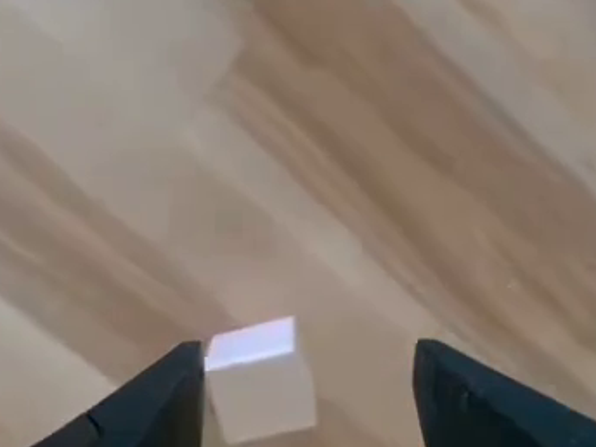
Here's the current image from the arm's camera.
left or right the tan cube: Left.
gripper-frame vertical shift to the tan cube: 4.1 centimeters down.
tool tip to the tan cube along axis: 5.9 centimeters.
